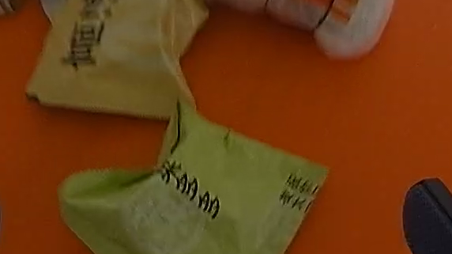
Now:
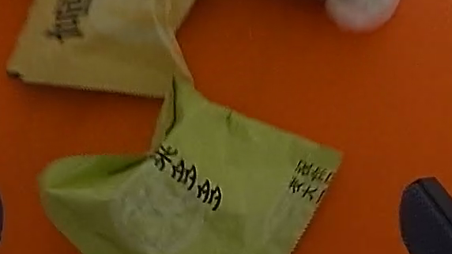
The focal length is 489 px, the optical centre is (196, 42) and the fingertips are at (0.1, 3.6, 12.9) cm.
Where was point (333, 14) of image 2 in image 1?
[322, 43]
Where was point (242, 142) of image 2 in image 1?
[238, 158]
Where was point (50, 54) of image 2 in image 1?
[65, 80]
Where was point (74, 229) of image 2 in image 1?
[90, 235]
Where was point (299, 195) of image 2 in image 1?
[289, 206]
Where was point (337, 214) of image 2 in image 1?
[324, 222]
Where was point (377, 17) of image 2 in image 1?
[362, 45]
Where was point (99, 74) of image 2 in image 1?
[110, 98]
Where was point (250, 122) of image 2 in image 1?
[245, 140]
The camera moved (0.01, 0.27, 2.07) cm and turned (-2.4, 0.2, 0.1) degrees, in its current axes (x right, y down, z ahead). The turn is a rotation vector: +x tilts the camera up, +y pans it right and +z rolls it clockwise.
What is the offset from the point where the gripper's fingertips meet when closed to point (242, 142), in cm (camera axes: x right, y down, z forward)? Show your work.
In image 1: (238, 158)
Lens distortion: small
Corrected for the turn = (238, 158) rotated by (2.4, -0.2, -0.1) degrees = (236, 136)
Parallax in x = 236 - 242 = -6 px, too small to triangulate
Estimated depth ≈ 15.1 cm
Right of the camera = (x - centre x) · depth / focal length = (242 - 196) · 15.1 / 489 = 1.4 cm
Down from the camera = (y - centre y) · depth / focal length = (142 - 42) · 15.1 / 489 = 3.1 cm
Offset = (right, down, depth) - fingertips = (1.4, 3.1, 15.1) - (0.1, 3.6, 12.9) = (1.3, -0.5, 2.2) cm
Between the fingers? no
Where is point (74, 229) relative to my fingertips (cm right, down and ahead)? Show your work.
In image 1: (90, 235)
Lens distortion: large, but it mostly cancels out here
Corrected for the turn = (90, 235) rotated by (2.4, -0.2, -0.1) degrees = (90, 212)
Parallax in y = 212 - 229 = -17 px
Pixels from centre = 212 - 42 = 170 px
Depth = (focal length · move down - pixels from centre · move ahead) / parallax = (489 · 0.27 - 170 · 2.07) / (-17) = (132.03 - 351.9) / (-17) = -219.87 / (-17) = 12.9 cm
Right of the camera ≈ -3.5 cm
Down from the camera ≈ 5.3 cm
Offset = (right, down, depth) - fingertips = (-3.5, 5.3, 12.9) - (0.1, 3.6, 12.9) = (-3.6, 1.7, 0.0) cm
Between the fingers? maybe
